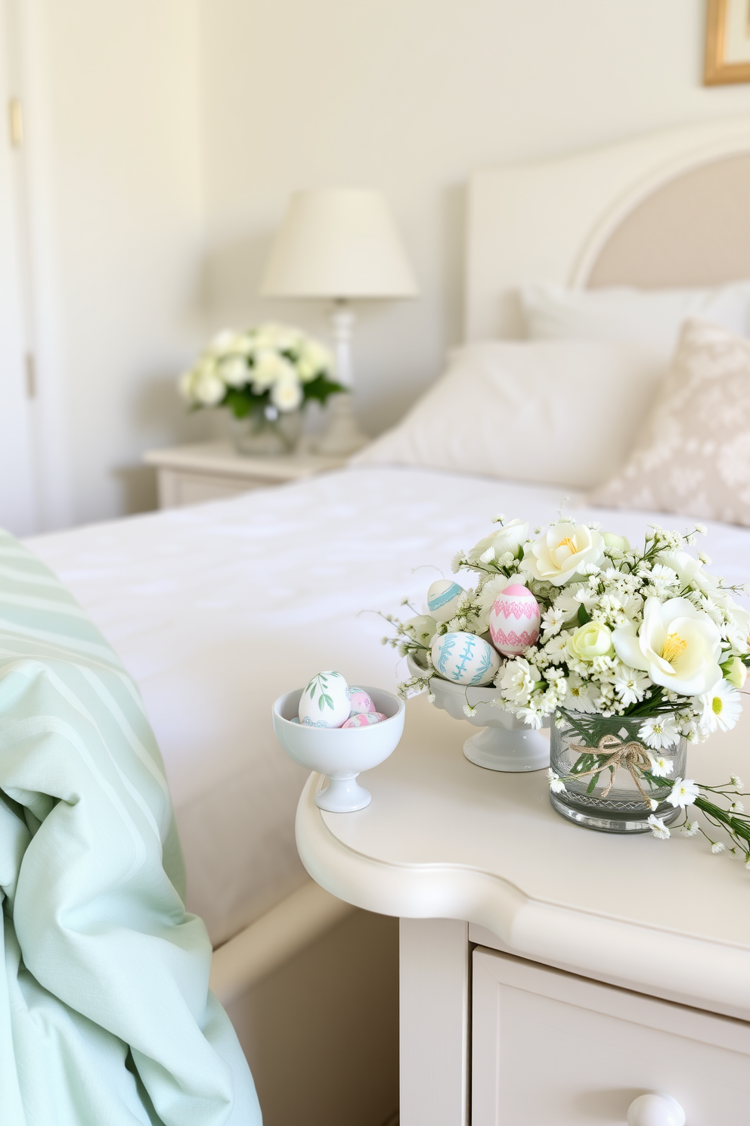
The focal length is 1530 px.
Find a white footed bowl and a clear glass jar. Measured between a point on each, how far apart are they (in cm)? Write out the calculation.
White footed bowl: at (495, 724), depth ≈ 130.4 cm
Clear glass jar: at (608, 772), depth ≈ 123.3 cm
Offset in the image plane ≈ 9.1 cm
Depth offset = 130.4 - 123.3 = 7.1 cm
Straight-line distance = √(offset in the image plane² + depth offset²) = √(9.1² + 7.1²) = 11.5 cm
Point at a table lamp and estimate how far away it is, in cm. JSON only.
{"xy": [339, 275], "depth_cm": 287.1}
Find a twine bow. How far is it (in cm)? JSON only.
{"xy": [616, 760], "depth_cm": 121.9}
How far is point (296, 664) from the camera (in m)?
1.60
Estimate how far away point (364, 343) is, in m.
3.24
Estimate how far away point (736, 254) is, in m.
2.61
